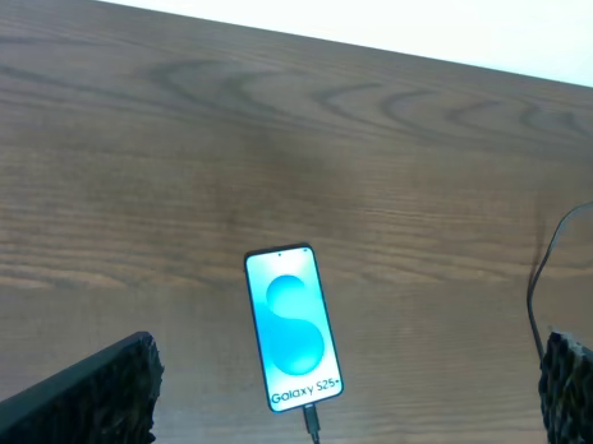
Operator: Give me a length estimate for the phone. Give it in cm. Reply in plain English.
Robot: About 16.0 cm, I think.
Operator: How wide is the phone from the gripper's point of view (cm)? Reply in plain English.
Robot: Around 7.3 cm, I'd say.
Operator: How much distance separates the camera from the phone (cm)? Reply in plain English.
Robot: Close to 42.3 cm.
